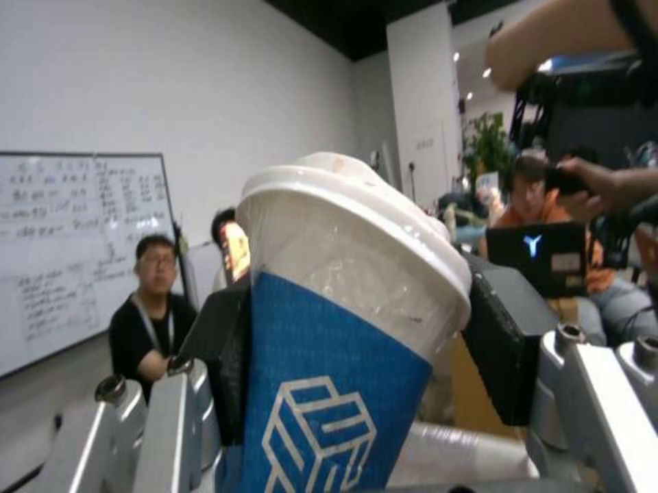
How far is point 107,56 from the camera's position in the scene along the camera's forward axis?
2175mm

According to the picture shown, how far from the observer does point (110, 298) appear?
7.056 ft

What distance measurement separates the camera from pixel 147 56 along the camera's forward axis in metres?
2.414

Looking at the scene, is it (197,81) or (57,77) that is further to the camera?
(197,81)

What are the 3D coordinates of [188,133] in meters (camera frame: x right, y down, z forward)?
(-1.125, -0.715, 2.701)

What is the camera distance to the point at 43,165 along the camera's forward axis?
1865 mm

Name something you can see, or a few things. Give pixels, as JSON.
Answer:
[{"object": "cup", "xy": [329, 384]}]

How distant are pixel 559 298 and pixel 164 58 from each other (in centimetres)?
278.3

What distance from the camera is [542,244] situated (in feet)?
4.431

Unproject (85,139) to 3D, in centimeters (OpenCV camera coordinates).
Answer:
(-149.1, -51.8, 204.7)

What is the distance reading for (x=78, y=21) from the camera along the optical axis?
2.035 meters

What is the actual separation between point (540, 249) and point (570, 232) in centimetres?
11.3

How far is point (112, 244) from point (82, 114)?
0.620 metres

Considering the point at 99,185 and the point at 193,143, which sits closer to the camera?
the point at 99,185

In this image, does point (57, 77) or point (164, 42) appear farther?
point (164, 42)

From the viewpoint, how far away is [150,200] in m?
2.386

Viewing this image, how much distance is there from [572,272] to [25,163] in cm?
269.2

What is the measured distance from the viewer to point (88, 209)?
6.734 feet
